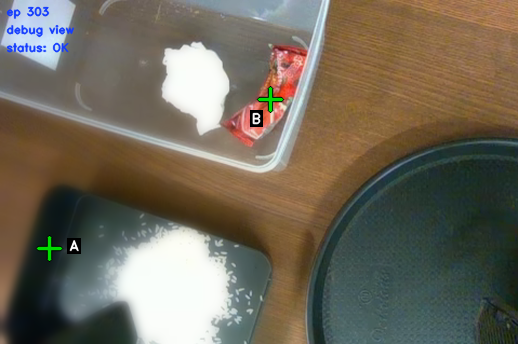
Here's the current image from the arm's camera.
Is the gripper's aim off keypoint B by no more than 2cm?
no
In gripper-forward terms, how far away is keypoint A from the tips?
roughly 26.5cm
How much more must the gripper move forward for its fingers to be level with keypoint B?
roughly 30.6cm
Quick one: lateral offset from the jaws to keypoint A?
left: 30.3cm
